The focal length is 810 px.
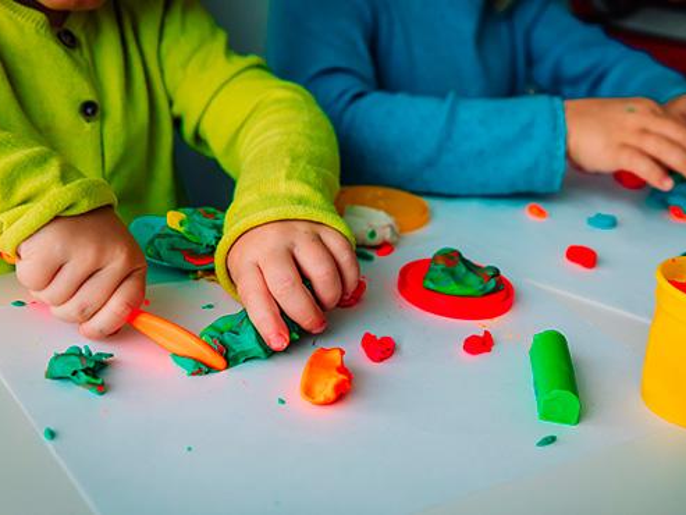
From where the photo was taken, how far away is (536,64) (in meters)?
1.03

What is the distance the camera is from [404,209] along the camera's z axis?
0.70m

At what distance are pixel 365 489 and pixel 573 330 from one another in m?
0.21

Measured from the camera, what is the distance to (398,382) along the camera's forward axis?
461 millimetres

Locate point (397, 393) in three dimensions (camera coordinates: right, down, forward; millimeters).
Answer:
(30, 75, 451)

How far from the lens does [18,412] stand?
424 mm

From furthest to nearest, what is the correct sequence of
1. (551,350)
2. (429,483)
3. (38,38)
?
1. (38,38)
2. (551,350)
3. (429,483)

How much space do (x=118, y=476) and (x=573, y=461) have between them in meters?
0.22

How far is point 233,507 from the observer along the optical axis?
36cm

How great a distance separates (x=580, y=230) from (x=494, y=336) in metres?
0.22

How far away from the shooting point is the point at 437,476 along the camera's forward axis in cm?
39

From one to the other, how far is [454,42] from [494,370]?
0.55 meters

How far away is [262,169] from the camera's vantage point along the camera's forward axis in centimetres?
60

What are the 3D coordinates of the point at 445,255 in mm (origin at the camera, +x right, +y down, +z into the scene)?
(72, -1, 564)

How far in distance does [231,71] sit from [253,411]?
40 cm

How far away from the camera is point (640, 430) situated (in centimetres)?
43

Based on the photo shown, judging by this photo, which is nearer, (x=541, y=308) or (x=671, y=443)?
(x=671, y=443)

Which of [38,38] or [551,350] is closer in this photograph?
[551,350]

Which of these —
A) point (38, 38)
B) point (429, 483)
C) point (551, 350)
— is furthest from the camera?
point (38, 38)

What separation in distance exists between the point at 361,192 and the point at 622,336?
11.5 inches

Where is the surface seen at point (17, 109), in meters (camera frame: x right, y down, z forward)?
(-0.25, -0.12, 0.65)

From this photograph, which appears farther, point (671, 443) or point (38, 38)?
point (38, 38)

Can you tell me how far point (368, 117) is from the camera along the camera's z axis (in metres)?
0.78
